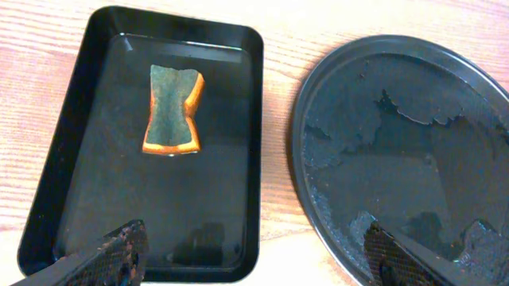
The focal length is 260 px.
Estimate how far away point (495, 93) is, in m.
0.371
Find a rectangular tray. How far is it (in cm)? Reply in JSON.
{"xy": [87, 119], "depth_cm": 27.1}
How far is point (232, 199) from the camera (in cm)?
27.4
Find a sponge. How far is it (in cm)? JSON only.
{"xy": [172, 111], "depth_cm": 26.3}
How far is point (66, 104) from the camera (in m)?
0.237
